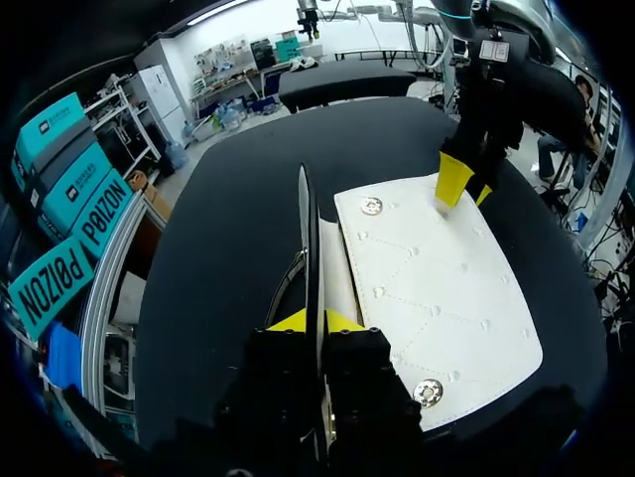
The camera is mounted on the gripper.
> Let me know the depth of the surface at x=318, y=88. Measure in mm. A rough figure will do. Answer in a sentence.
That's 808 mm.
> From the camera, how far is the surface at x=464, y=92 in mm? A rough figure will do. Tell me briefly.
Maybe 107 mm.
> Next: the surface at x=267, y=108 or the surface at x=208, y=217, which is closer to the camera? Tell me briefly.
Closer: the surface at x=208, y=217
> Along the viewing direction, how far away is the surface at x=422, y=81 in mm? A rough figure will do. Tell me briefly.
Depth: 2921 mm.
